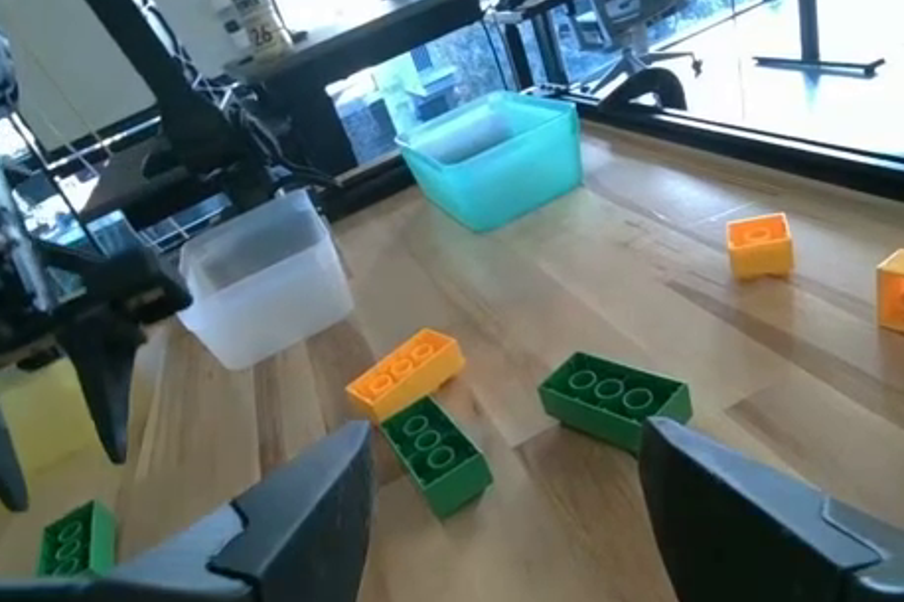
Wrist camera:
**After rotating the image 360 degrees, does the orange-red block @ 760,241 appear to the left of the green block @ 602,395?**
No

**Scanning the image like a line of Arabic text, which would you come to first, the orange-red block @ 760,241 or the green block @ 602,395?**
The orange-red block

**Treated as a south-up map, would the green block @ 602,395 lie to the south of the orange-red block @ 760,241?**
No

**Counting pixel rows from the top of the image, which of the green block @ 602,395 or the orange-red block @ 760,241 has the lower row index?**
The orange-red block

